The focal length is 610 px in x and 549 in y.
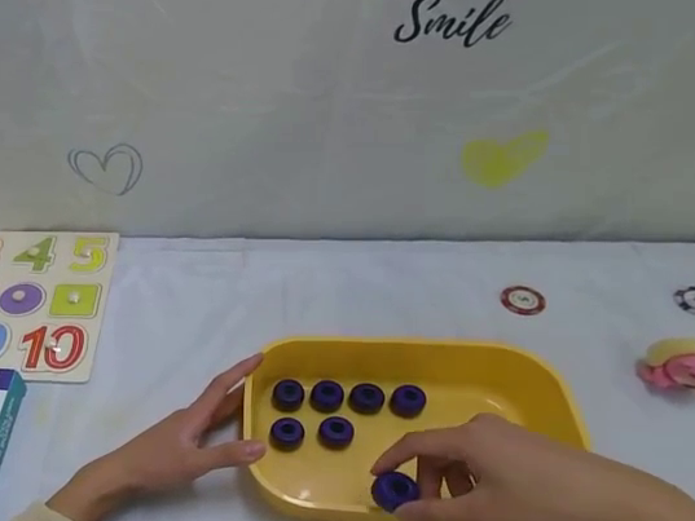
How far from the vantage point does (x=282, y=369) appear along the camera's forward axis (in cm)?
53.4

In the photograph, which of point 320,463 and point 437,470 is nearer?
point 437,470

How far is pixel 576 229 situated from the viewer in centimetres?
78.4

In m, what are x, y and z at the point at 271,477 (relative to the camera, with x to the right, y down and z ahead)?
(-0.059, 0.202, 0.502)

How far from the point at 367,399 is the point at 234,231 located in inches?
10.93

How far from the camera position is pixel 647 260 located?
755 mm

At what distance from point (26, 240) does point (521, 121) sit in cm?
52.0

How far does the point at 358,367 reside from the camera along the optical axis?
1.815 feet

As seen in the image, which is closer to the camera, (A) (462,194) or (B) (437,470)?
(B) (437,470)

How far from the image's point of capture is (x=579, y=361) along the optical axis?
63.1cm

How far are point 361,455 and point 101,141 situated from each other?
1.340 ft

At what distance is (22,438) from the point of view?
47.3 cm

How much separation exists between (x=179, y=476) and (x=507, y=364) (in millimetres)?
276

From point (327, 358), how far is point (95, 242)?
315 millimetres

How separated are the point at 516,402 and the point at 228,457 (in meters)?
0.247

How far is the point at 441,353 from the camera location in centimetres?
54.1

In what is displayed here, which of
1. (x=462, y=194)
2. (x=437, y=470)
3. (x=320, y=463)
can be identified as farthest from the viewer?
(x=462, y=194)

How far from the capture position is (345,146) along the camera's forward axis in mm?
650

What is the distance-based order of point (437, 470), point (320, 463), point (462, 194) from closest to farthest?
point (437, 470), point (320, 463), point (462, 194)

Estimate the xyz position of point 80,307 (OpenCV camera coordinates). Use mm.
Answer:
(-268, 50, 585)

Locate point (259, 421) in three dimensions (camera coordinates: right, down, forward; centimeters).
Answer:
(-7.2, 15.5, 52.4)

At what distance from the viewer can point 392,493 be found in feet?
1.333
